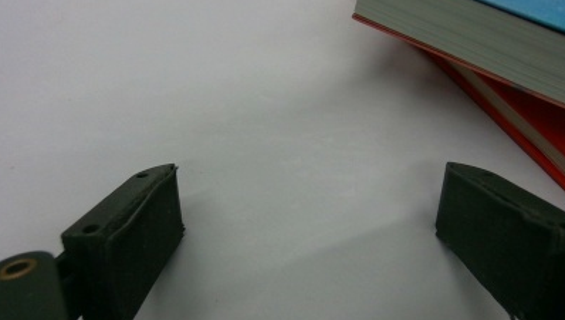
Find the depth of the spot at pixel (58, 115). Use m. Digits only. 0.122
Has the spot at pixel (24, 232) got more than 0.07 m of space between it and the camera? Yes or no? yes
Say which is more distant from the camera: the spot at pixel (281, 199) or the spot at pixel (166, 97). spot at pixel (166, 97)
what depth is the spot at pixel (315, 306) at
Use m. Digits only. 0.090
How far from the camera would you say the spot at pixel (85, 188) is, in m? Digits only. 0.108
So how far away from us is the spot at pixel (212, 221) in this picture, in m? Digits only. 0.102
